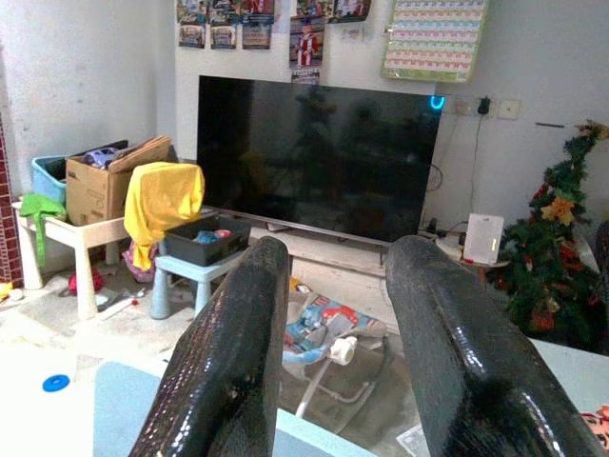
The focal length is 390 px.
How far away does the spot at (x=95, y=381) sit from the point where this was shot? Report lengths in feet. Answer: 1.5 feet or so.
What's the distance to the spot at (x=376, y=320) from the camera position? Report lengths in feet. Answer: It's 4.2 feet away.
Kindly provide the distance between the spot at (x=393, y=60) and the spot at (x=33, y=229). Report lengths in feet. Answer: I get 5.3 feet.
